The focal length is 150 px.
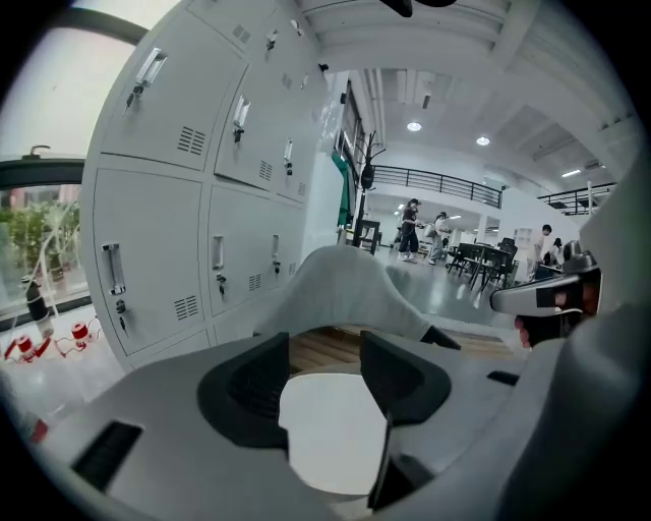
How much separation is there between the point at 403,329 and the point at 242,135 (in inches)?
32.39

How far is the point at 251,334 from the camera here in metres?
0.638

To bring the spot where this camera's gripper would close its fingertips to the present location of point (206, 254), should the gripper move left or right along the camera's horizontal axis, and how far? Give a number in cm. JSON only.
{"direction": "left", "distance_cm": 35.6}

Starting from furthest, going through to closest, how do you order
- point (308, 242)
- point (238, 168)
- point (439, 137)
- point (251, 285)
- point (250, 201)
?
1. point (439, 137)
2. point (308, 242)
3. point (251, 285)
4. point (250, 201)
5. point (238, 168)

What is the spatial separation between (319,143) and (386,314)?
3.332 feet

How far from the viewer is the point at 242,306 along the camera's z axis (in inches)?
22.33

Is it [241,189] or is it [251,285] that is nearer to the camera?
[241,189]

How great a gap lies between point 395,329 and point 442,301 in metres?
1.419

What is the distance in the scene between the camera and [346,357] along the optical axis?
86.3cm

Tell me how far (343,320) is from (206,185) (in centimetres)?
59.8

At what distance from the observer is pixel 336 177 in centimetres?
106.3

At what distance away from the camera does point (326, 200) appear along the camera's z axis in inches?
38.69

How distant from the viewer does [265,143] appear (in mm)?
478

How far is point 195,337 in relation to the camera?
0.375 metres

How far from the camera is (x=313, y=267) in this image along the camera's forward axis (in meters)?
0.473

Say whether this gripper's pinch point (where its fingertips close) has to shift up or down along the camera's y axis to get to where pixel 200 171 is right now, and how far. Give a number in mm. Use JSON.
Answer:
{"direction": "up", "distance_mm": 284}

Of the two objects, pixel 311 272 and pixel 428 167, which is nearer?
pixel 311 272

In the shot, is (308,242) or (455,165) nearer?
(308,242)

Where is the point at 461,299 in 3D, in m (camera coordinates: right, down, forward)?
(1.677, 0.507, 1.478)

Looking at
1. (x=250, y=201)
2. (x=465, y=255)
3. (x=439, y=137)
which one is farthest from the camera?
(x=439, y=137)

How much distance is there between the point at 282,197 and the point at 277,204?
4.5 cm

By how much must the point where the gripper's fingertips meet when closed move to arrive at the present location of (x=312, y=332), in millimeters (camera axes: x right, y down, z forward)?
(-92, 495, 960)

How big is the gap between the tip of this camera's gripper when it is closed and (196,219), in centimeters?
44.9

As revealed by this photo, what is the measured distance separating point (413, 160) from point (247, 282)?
686.3 centimetres

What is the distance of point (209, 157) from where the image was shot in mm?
314

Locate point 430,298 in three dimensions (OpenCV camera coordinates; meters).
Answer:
(1.163, 0.441, 1.452)

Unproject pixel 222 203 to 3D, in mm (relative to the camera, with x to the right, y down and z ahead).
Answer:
(-308, -168, 401)
